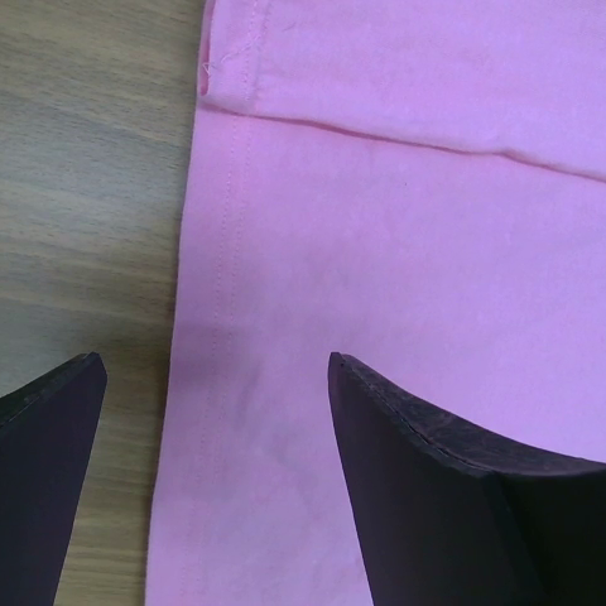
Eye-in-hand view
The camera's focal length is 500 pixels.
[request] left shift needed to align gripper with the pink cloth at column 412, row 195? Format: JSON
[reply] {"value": false}
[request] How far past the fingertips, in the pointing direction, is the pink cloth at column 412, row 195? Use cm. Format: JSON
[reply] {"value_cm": 7.8}
